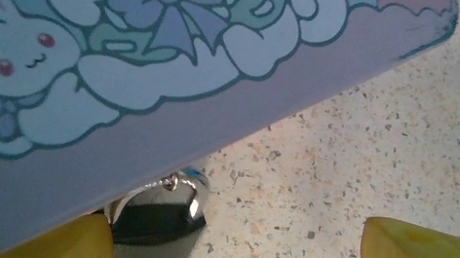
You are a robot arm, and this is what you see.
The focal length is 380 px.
How far off are the gripper fingertips from the tiny dark padlock located at [157, 221]? A rough figure will do.
Answer: 1 inch
